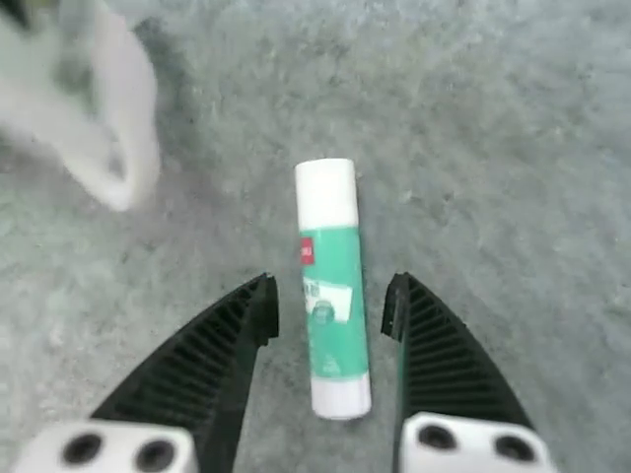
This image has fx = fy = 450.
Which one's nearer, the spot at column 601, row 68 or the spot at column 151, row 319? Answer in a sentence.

Between the spot at column 601, row 68 and the spot at column 151, row 319, the lens is nearest to the spot at column 601, row 68.

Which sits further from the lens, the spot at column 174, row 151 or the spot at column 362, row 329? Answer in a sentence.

Of the spot at column 362, row 329 and the spot at column 174, row 151, the more distant from the viewpoint is the spot at column 174, row 151.

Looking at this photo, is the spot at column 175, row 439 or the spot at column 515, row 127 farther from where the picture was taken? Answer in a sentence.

Comparing the spot at column 175, row 439 with the spot at column 515, row 127, the object at greater depth is the spot at column 515, row 127.

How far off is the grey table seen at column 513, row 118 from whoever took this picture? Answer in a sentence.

The depth of the grey table seen at column 513, row 118 is 0.148 m.

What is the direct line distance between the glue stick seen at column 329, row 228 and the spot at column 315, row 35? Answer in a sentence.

The distance of the glue stick seen at column 329, row 228 from the spot at column 315, row 35 is about 0.072 m.

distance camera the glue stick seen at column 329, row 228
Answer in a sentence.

Looking through the camera, the glue stick seen at column 329, row 228 is about 0.145 m away.

